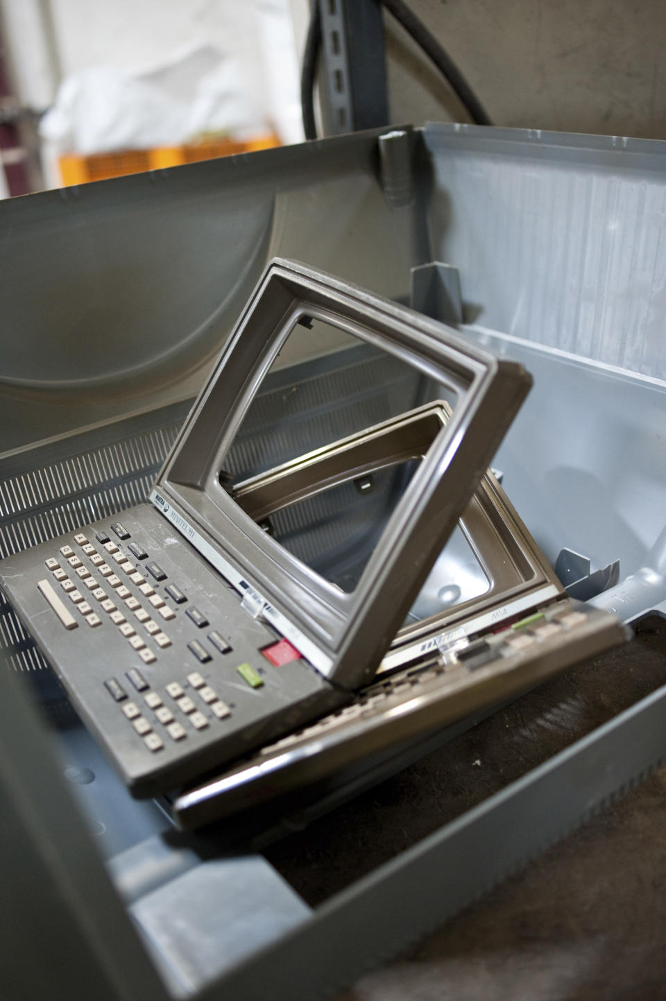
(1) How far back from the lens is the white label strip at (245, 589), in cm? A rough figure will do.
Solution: The white label strip at (245, 589) has a depth from the camera of 77 cm.
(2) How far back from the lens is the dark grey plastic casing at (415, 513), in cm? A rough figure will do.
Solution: The dark grey plastic casing at (415, 513) has a depth from the camera of 68 cm.
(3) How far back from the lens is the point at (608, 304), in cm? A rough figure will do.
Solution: The point at (608, 304) has a depth from the camera of 91 cm.
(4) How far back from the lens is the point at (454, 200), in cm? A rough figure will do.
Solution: The point at (454, 200) has a depth from the camera of 103 cm.
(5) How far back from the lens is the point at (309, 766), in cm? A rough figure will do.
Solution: The point at (309, 766) has a depth from the camera of 66 cm.
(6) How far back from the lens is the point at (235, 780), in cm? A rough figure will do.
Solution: The point at (235, 780) has a depth from the camera of 67 cm.
